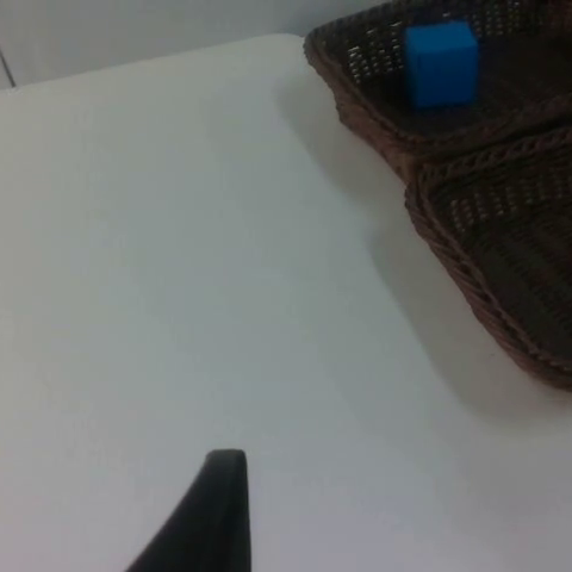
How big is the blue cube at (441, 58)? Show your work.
Actual size: about 6.5 cm
Edges: (439, 24), (446, 104)
Apparent size = sqrt((446 - 439)^2 + (104 - 24)^2) = 80 px
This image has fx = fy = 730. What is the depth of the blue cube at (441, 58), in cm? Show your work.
Depth = focal length * actual size / apparent size = 730 * 6.5 / 80 = 59.3 cm
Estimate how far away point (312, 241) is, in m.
0.557
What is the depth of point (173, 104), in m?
0.691
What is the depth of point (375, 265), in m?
0.536
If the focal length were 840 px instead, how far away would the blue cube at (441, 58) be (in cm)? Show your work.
Depth = focal length * actual size / apparent size = 840 * 6.5 / 80 = 68.2 cm
